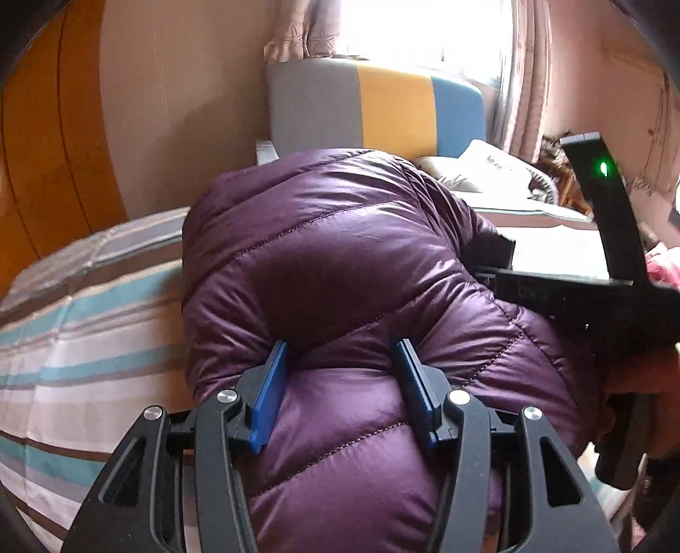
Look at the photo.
Q: Does the camera see the surface at (475,302) from a shorter distance than the surface at (310,416)?
A: Nope
Q: please estimate depth for the purple puffer jacket seen at (340,264)
Measure in cm. Round it. Spell it out.
A: Twelve centimetres
Q: What's the range from the camera to the surface at (454,324) (cm)? Round it. Spell it out.
A: Eleven centimetres
Q: Work out how far the surface at (408,440) is from the camera's viewpoint. Measure in cm. Round it. Spell it out.
A: Seven centimetres
Q: So how far is the surface at (475,302) from the purple puffer jacket seen at (340,264) (cm)? Round it. Spell it out.
A: Seven centimetres
